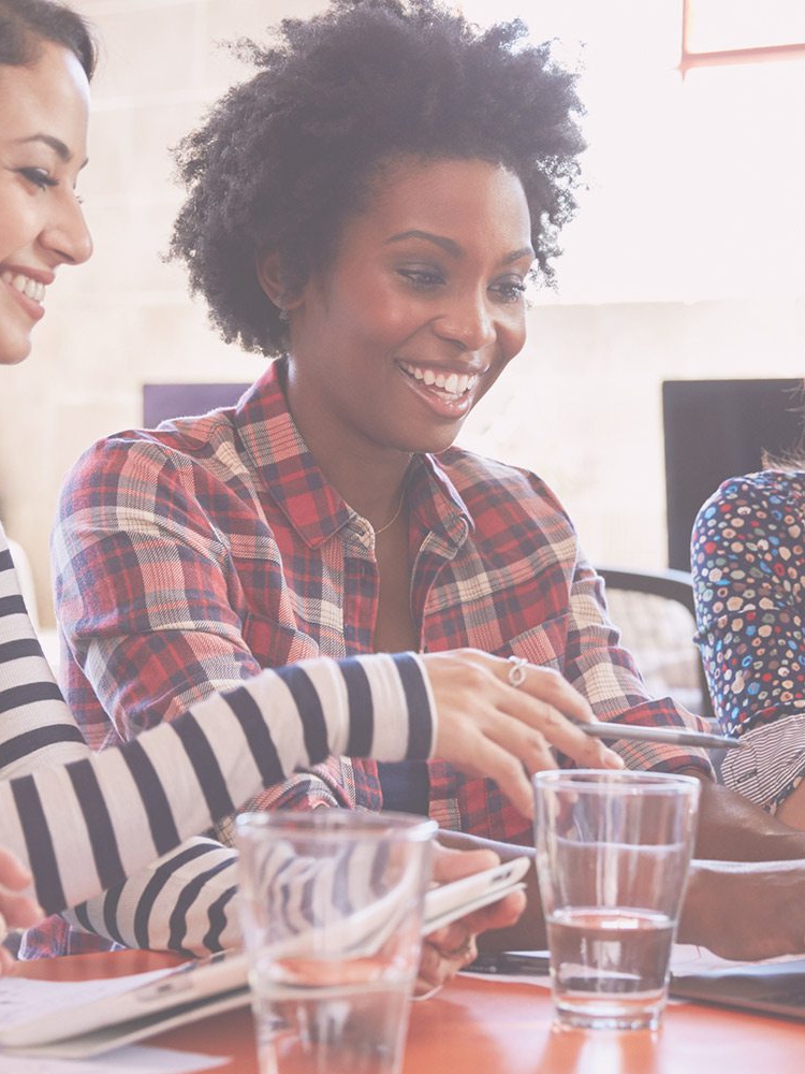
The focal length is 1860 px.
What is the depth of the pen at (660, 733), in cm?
92.3
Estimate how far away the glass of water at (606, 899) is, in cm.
85.1
